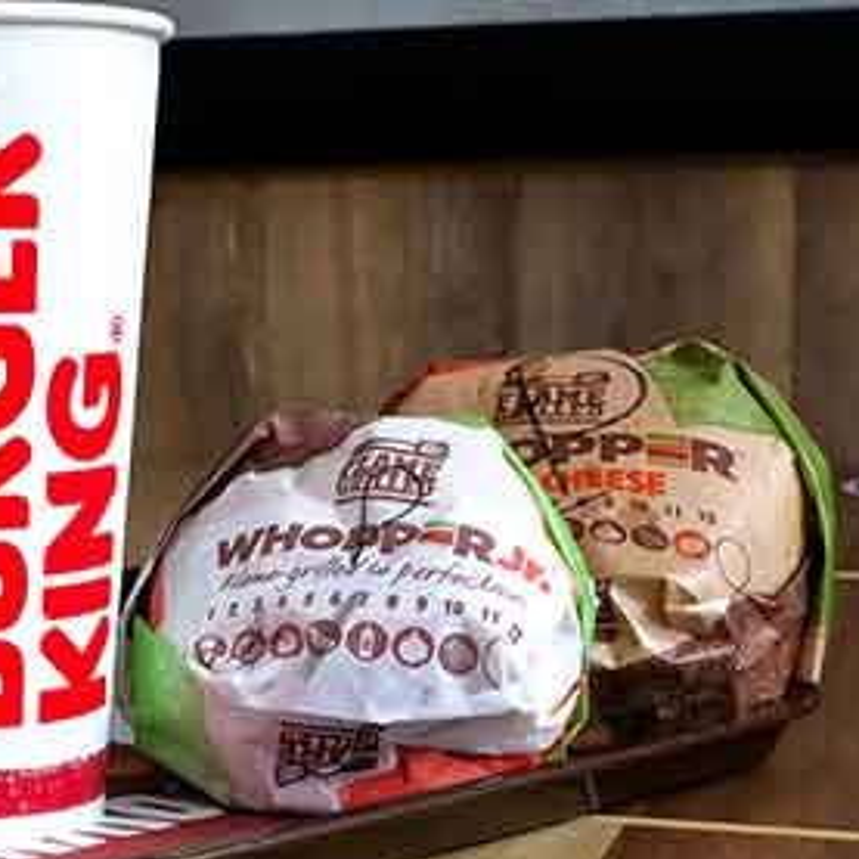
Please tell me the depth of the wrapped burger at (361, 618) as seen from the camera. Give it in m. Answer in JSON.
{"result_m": 0.814}
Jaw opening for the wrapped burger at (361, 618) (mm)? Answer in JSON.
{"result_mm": 98}
